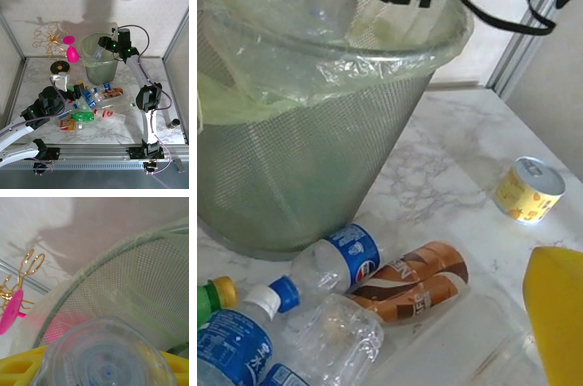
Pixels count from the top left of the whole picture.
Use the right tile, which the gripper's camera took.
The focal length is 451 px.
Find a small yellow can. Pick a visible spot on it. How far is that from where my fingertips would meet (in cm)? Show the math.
Where the fingertips would meet: pixel (334, 268), depth ≈ 9.5 cm
Small yellow can: pixel (529, 190), depth ≈ 59.8 cm
Forward = object depth - fingertip depth = 59.8 - 9.5 = 50.3 cm
Right of the fingertips ≈ 26.6 cm
Down from the fingertips ≈ 5.4 cm
Total distance = √(forward² + right² + down²) = √(50.3² + 26.6² + 5.4²) = 57.2 cm
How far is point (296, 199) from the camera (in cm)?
41.9
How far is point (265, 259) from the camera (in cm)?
48.4
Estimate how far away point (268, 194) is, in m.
0.41
